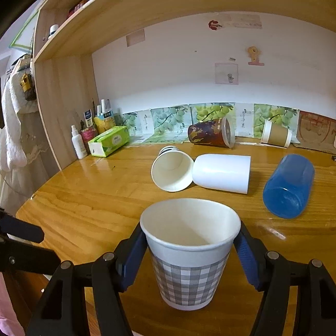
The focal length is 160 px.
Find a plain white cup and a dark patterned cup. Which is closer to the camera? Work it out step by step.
Plain white cup: at (222, 172), depth ~ 22.8 cm
Dark patterned cup: at (211, 132), depth ~ 37.2 cm
Compare the depths: 22.8 < 37.2
Closer to the camera: plain white cup
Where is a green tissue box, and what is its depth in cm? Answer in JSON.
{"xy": [109, 141], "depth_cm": 44.4}
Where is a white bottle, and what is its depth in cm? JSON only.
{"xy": [78, 142], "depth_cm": 45.9}
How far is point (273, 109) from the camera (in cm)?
40.5
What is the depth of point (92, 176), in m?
0.360
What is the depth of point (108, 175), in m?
0.351
